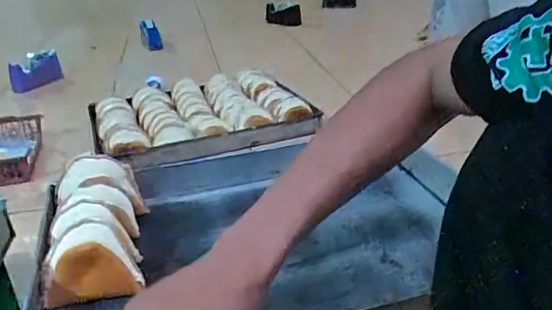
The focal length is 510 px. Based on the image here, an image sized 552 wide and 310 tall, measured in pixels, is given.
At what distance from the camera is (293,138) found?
4.718 feet

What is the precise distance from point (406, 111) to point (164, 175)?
0.518 m

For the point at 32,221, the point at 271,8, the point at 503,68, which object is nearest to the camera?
the point at 503,68

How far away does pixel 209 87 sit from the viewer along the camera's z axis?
162.8cm

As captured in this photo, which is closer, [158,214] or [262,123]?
[158,214]

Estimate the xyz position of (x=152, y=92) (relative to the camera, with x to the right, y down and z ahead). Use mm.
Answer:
(-392, -200, 1623)

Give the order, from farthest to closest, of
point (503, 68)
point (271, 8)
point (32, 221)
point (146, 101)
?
point (271, 8) → point (146, 101) → point (32, 221) → point (503, 68)

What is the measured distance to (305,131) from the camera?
57.13 inches

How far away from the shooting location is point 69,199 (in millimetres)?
741

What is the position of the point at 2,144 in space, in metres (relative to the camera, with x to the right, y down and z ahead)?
(-0.769, -0.029, 1.443)

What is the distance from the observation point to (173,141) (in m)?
1.318

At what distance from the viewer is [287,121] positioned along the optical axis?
1.464 meters

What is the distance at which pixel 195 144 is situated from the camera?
1343mm

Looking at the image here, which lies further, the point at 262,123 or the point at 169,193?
the point at 262,123

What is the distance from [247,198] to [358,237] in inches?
8.92

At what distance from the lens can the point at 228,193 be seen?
873mm

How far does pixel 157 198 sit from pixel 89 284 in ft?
0.742

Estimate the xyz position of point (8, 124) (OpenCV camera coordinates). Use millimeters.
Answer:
(-741, -84, 1418)

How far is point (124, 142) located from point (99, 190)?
526 mm

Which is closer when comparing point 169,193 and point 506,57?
point 506,57

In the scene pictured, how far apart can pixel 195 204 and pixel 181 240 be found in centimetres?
7.5

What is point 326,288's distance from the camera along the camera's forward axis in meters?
0.654

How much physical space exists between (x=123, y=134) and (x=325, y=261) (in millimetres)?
791
